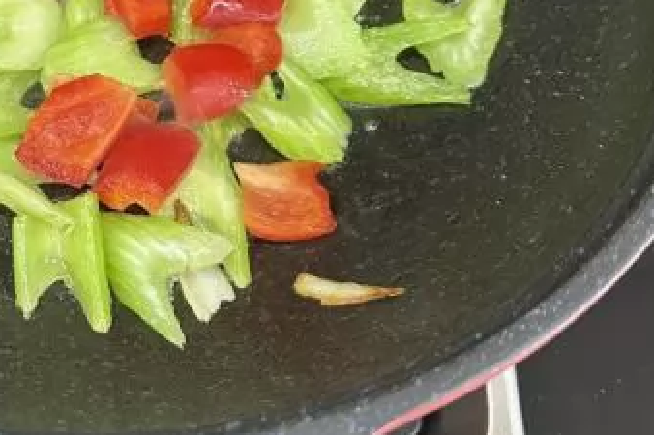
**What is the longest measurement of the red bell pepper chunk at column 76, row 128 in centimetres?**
About 2.9 centimeters.

